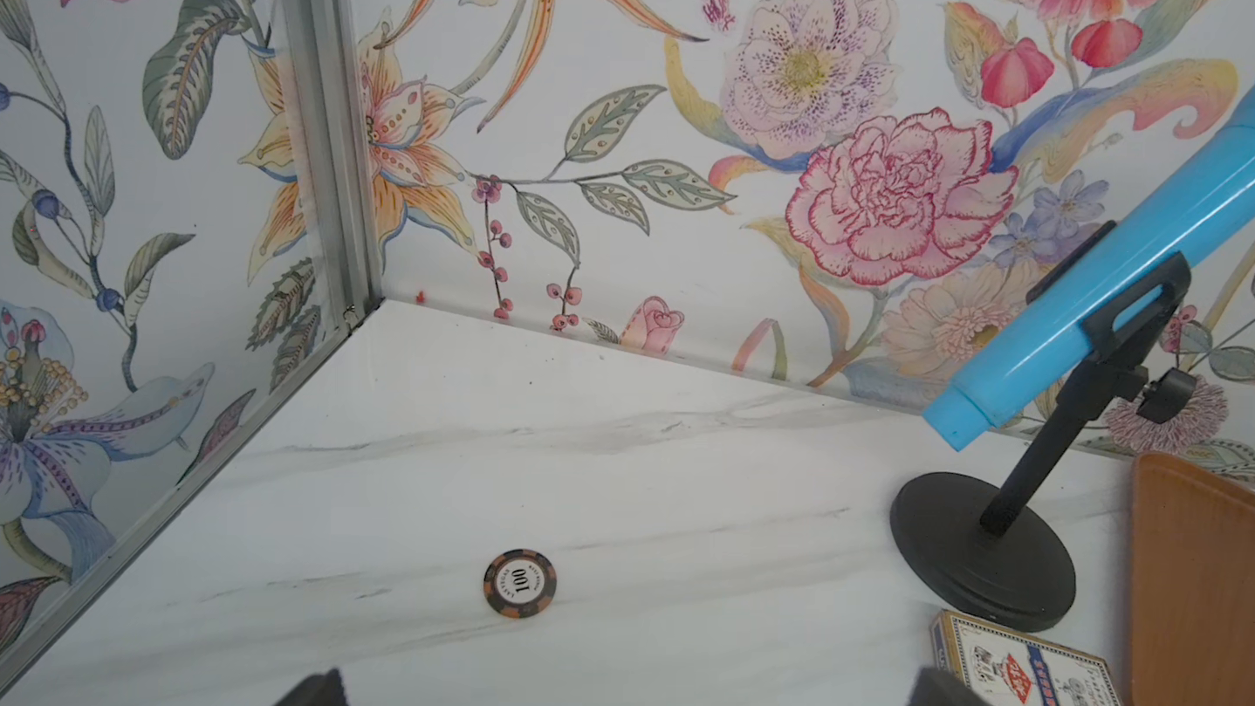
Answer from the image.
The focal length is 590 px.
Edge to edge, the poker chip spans 0.039 m.
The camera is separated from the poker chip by 0.325 m.
